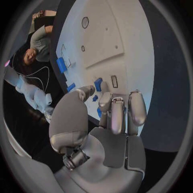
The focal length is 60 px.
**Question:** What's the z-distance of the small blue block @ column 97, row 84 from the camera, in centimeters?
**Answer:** 12.1 centimeters

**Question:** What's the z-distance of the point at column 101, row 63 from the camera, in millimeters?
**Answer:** 114 millimeters

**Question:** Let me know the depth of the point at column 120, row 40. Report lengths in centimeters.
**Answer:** 6.6 centimeters

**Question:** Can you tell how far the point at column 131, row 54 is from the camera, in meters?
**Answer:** 0.070 meters

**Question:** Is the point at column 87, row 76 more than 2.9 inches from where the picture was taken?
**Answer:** Yep

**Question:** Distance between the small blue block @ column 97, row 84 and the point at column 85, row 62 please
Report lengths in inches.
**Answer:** 2.4 inches

